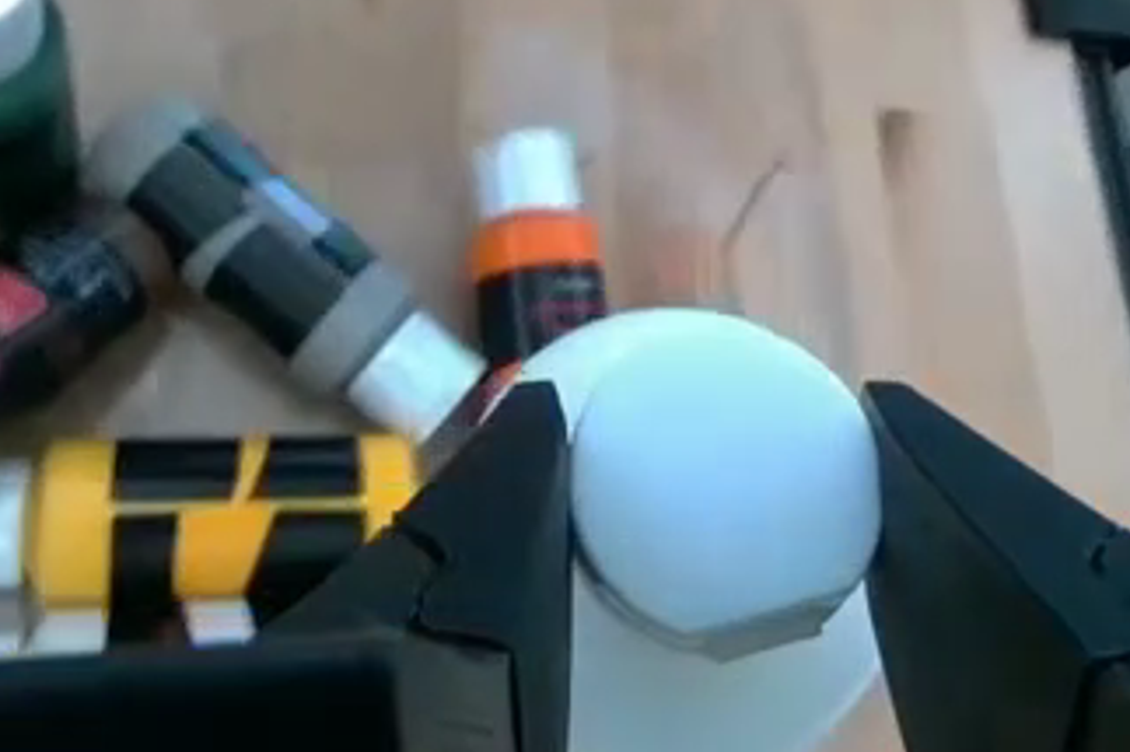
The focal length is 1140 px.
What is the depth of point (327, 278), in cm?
25.4
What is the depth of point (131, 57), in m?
0.291
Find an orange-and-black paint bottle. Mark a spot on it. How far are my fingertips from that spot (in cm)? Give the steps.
Where the fingertips would meet: at (719, 426), depth ~ 11.0 cm
Orange-and-black paint bottle: at (540, 271), depth ~ 27.3 cm
Forward = object depth - fingertip depth = 27.3 - 11.0 = 16.3 cm
Right of the fingertips ~ -2.8 cm
Down from the fingertips ~ -0.9 cm
Distance = sqrt(forward**2 + right**2 + down**2) = sqrt(16.3**2 + (-2.8)**2 + (-0.9)**2) = 16.6 cm
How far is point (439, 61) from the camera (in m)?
0.322
